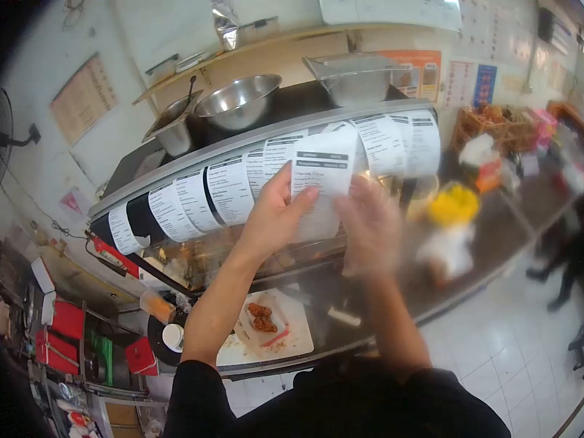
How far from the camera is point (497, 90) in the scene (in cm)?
72.0

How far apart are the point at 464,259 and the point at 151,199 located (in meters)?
1.049

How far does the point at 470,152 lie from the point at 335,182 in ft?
3.769

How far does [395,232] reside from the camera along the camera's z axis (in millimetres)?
296

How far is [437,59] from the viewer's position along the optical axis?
25.98 inches

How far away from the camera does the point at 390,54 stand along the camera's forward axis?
658 millimetres

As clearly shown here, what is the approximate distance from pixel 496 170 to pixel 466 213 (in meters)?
0.393

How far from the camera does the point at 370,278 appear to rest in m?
0.307

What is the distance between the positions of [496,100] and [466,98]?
0.796 ft

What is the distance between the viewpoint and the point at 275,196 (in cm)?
27.9

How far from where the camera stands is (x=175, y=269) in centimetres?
75.5

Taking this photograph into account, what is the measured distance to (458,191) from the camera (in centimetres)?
91.5

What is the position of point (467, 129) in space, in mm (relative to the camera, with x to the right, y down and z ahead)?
(940, -499, 882)

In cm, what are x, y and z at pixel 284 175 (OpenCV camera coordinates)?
(-1.0, -5.5, 28.3)

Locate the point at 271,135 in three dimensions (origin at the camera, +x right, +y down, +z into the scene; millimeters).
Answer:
(-40, -152, 393)

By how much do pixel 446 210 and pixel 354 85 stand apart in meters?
0.756

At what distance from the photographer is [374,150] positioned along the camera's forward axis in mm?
373
